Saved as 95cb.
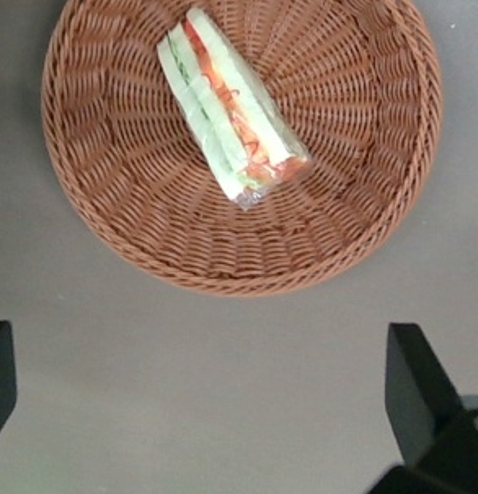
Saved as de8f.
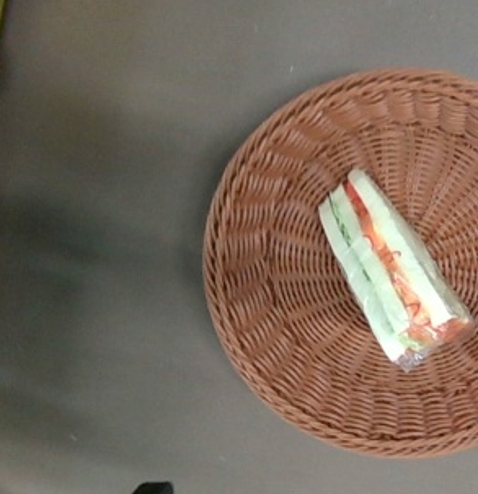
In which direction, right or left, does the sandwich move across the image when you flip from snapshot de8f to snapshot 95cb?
left
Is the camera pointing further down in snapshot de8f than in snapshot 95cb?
no
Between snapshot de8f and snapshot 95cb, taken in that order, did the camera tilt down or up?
down
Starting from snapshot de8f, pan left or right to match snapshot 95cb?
right
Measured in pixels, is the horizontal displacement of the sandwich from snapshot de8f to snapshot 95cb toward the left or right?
left
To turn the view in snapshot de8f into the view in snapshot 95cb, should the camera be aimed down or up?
down
